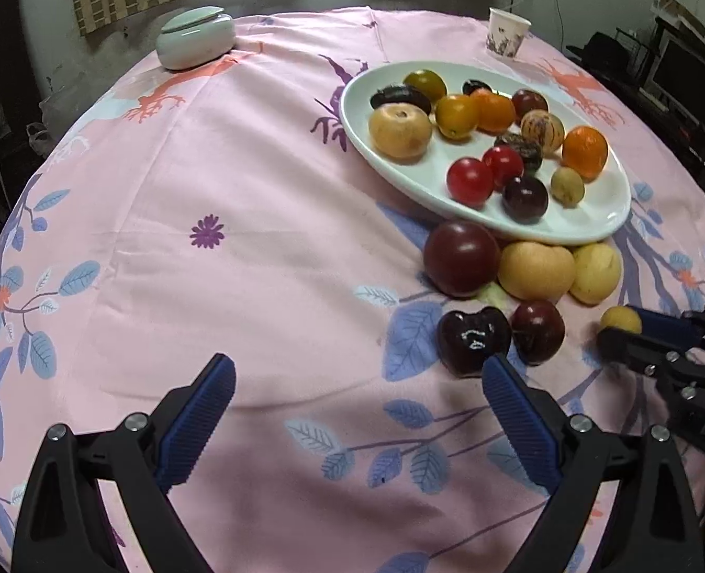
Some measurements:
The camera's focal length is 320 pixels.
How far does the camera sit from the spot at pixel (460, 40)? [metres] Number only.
0.423
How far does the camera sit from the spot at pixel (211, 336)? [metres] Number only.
0.157
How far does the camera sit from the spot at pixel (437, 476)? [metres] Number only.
0.122
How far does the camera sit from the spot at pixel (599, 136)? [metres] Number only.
0.192
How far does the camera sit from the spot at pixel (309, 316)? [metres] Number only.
0.164
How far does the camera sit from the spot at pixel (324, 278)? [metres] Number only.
0.176
